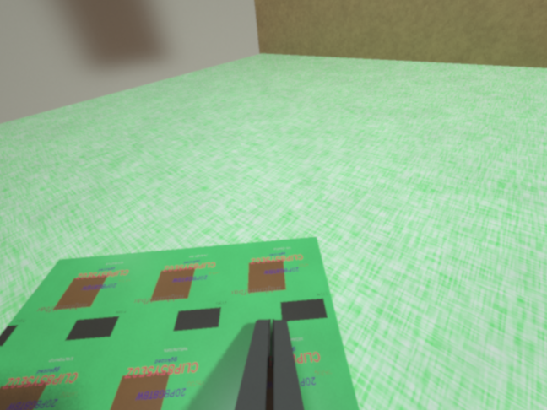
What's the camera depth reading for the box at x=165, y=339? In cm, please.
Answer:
12.4 centimeters
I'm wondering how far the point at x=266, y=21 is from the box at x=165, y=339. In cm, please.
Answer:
128.1 centimeters
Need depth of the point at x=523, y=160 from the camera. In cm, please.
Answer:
31.7 centimeters
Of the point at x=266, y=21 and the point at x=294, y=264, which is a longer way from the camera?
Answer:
the point at x=266, y=21
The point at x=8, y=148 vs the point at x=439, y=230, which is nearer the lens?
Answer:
the point at x=439, y=230
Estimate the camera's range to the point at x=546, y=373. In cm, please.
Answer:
15.0 centimeters
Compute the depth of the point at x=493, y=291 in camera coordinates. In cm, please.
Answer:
19.0 centimeters
